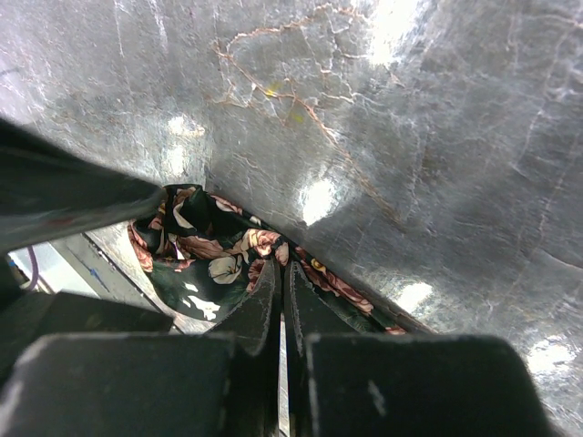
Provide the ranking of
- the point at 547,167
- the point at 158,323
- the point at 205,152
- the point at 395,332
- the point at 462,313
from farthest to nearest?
the point at 158,323, the point at 205,152, the point at 395,332, the point at 462,313, the point at 547,167

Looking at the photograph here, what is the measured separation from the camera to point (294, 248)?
0.479 feet

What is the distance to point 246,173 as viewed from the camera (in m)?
0.144

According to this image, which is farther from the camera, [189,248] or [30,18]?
[30,18]

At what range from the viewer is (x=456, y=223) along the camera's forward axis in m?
0.098

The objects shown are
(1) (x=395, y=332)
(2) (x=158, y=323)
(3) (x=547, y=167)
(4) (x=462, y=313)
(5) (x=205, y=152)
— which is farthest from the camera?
(2) (x=158, y=323)

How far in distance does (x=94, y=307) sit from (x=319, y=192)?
0.426ft

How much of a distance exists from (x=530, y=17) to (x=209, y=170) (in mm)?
124

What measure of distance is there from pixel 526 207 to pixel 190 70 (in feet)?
0.389

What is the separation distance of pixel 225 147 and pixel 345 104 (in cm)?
6.0

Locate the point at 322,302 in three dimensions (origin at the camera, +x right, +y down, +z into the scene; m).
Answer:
(0.009, 0.023, 0.097)

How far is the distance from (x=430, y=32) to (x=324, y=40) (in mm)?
28

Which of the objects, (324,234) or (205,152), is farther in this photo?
(205,152)

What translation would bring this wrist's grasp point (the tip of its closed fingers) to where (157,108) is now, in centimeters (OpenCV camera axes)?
(-5.8, -7.1, 1.1)

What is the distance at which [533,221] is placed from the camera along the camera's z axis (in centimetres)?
8.5

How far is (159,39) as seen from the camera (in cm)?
13.6

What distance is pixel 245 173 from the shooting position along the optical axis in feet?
0.473

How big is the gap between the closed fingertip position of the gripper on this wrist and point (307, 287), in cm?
4.0

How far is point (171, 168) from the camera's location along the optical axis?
0.587 feet

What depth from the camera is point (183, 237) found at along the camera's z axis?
14.7 centimetres

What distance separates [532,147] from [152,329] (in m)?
0.169

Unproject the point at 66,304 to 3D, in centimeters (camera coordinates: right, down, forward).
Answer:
(-11.0, 4.2, 17.4)

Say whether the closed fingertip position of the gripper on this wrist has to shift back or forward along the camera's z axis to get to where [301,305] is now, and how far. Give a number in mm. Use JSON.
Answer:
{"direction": "back", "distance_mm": 55}

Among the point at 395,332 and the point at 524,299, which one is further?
the point at 395,332

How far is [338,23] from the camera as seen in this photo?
0.297ft

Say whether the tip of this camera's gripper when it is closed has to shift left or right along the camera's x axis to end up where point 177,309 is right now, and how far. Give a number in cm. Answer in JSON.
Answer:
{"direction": "left", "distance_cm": 4.8}

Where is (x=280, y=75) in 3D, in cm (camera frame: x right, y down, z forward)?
(-0.3, -4.5, 11.0)
